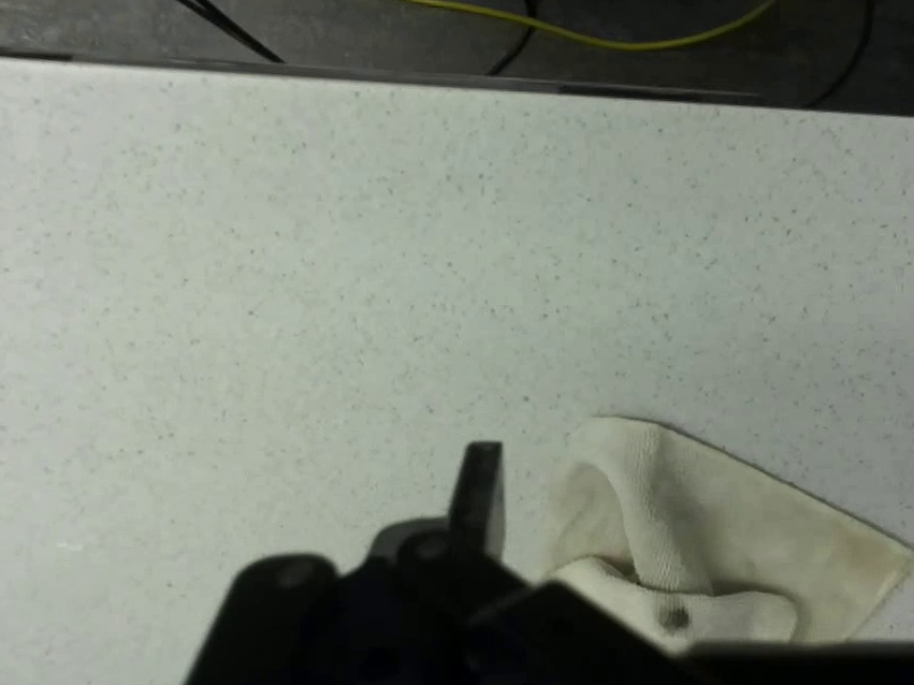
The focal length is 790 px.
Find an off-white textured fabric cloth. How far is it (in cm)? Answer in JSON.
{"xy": [701, 549], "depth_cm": 40.1}
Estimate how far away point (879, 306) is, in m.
0.371
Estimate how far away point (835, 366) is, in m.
0.381
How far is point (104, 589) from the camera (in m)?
0.447
